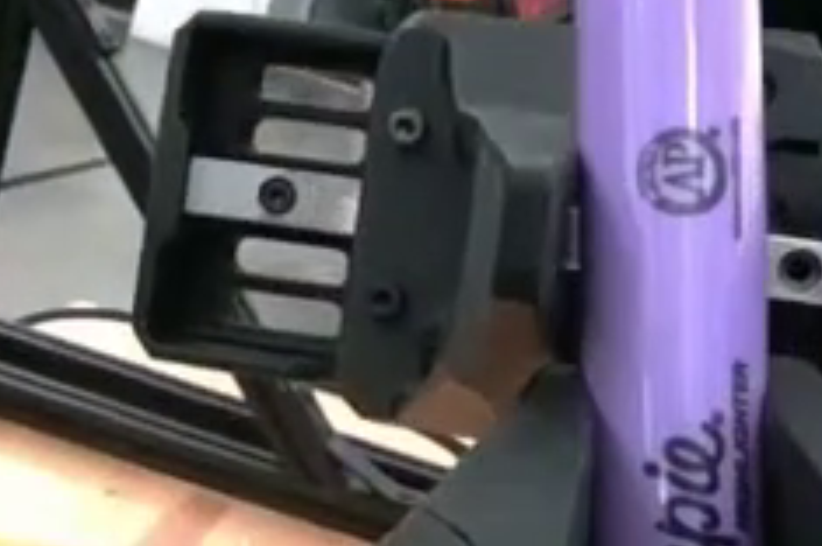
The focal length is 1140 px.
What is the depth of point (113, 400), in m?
0.59
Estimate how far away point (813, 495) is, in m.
0.08
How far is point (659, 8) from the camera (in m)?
0.11
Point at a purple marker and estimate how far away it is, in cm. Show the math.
Position in the image: (669, 337)
Edge pixels: (587, 382), (765, 381)
Size in the image = √((765 − 587)² + (382 − 381)²) = 178 px
Actual size ≈ 1.5 cm
Distance from the camera = focal length × actual size ÷ size in the image = 1140 × 1.5 ÷ 178 = 9.6 cm
